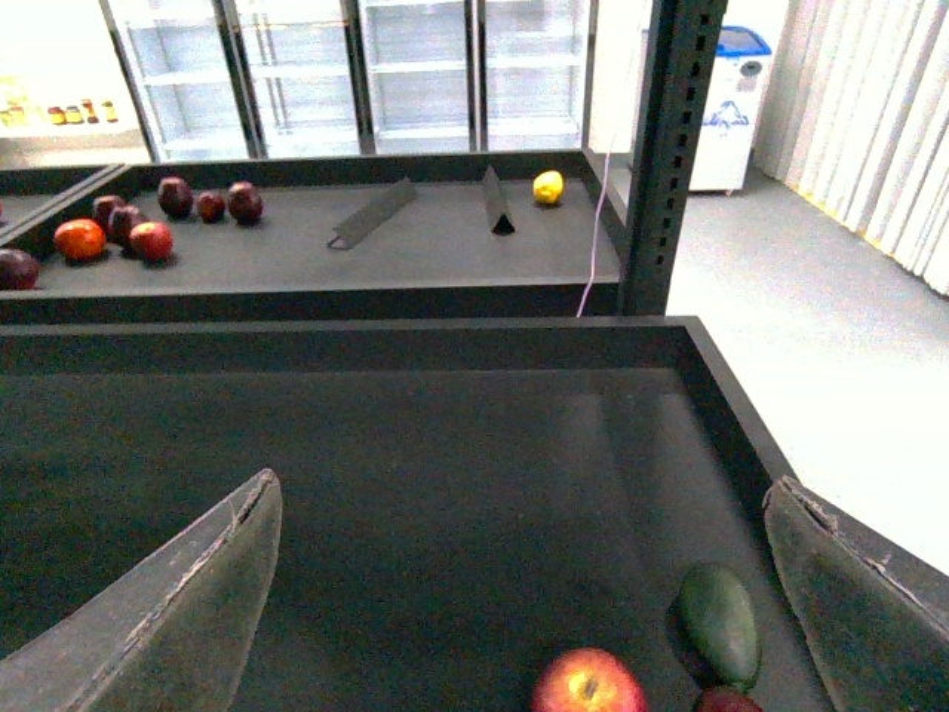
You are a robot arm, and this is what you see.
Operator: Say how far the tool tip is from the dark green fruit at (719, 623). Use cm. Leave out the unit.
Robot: 44.1
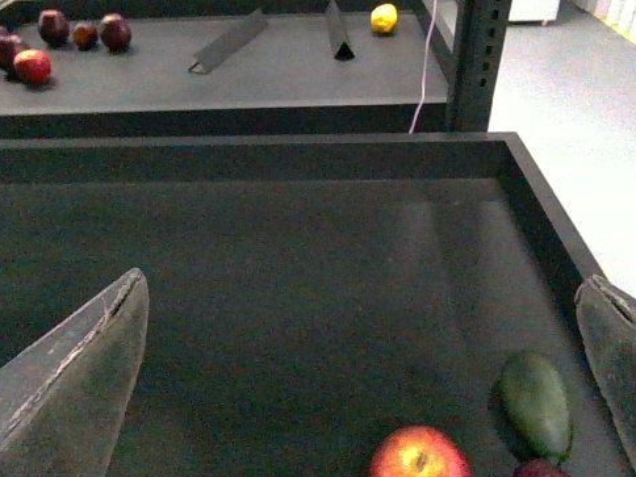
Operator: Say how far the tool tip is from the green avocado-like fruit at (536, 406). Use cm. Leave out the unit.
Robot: 44.0
